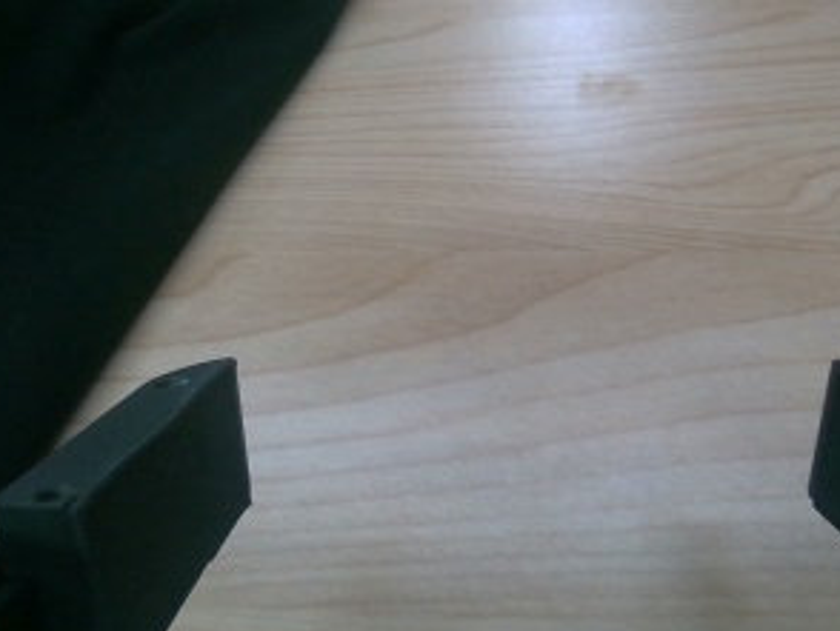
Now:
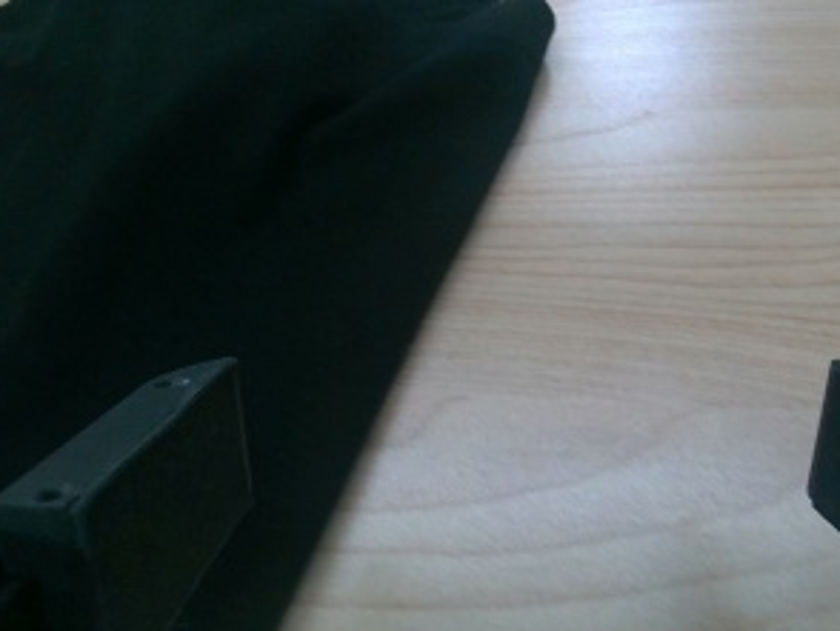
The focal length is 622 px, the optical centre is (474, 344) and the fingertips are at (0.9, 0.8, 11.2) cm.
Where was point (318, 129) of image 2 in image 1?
[134, 34]
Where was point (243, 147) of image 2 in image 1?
[60, 46]
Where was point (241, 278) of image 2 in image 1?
[56, 163]
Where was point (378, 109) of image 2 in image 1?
[190, 18]
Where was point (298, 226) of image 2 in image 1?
[113, 120]
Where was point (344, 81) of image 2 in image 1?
out of view
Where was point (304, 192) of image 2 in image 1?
[120, 90]
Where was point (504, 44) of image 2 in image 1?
out of view
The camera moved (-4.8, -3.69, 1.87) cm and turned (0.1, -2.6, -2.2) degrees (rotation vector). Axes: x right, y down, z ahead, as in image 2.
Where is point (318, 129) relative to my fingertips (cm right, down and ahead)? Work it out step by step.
Same point in image 1: (134, 34)
Lens distortion: small
Corrected for the turn = (134, 34) rotated by (-0.1, 2.6, 2.2) degrees = (182, 30)
Disparity in x = 182 − 318 = -136 px
Pixels from centre = 182 − 474 = -292 px
Depth = (focal length × move right − pixels from centre × move ahead) / disparity = (622 × (-4.8) − (-292) × 1.87) / (-136) = (-2985.6 − (-546.04)) / (-136) = -2439.56 / (-136) = 17.9 cm
Right of the camera = (x − centre x) × depth / focal length = (318 − 474) × 17.9 / 622 = -4.5 cm
Down from the camera = (y − centre y) × depth / focal length = (129 − 344) × 17.9 / 622 = -6.2 cm
Offset = (right, down, depth) − fingertips = (-4.5, -6.2, 17.9) − (0.9, 0.8, 11.2) = (-5.4, -7.0, 6.7) cm
Is that point where the fingertips would close? no
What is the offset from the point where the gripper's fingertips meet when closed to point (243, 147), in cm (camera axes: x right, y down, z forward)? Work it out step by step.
Same point in image 1: (60, 46)
Lens distortion: small
Corrected for the turn = (60, 46) rotated by (-0.1, 2.6, 2.2) degrees = (111, 41)
Disparity in x = 111 − 243 = -132 px
Pixels from centre = 111 − 474 = -363 px
Depth = (focal length × move right − pixels from centre × move ahead) / disparity = (622 × (-4.8) − (-363) × 1.87) / (-132) = (-2985.6 − (-678.81)) / (-132) = -2306.79 / (-132) = 17.5 cm
Right of the camera = (x − centre x) × depth / focal length = (243 − 474) × 17.5 / 622 = -6.5 cm
Down from the camera = (y − centre y) × depth / focal length = (147 − 344) × 17.5 / 622 = -5.5 cm
Offset = (right, down, depth) − fingertips = (-6.5, -5.5, 17.5) − (0.9, 0.8, 11.2) = (-7.4, -6.3, 6.3) cm
Is that point where the fingertips would close? no
